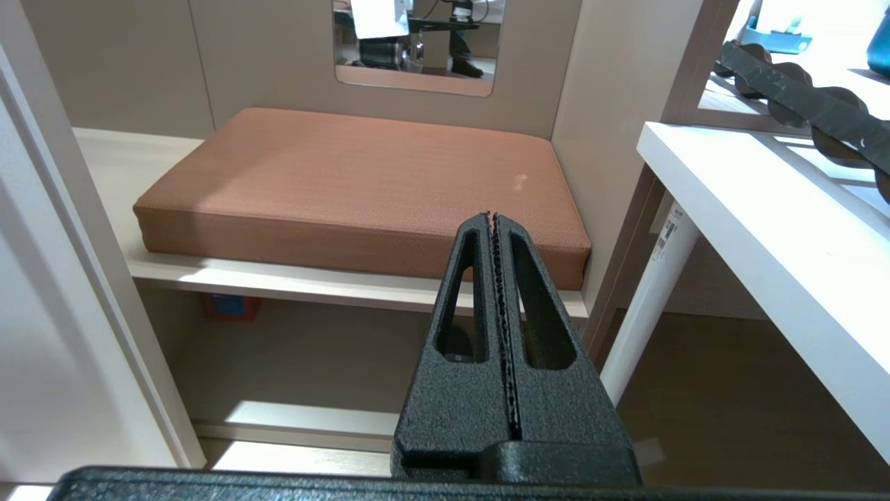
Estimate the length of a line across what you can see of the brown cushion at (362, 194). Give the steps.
Actual span ≈ 66.4 cm
Edge pixels: (163, 176), (578, 214)
Span in the image = sqrt((578 - 163)^2 + (214 - 176)^2) = 417 px
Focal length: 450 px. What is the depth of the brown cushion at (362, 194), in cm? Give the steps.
Distance from the camera = focal length * actual span / span in the image = 450 * 66.4 / 417 = 71.7 cm
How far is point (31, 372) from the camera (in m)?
0.636
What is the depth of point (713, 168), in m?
0.398
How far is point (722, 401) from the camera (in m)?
1.067
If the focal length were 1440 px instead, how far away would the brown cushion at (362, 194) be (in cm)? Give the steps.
Distance from the camera = focal length * actual span / span in the image = 1440 * 66.4 / 417 = 229.3 cm
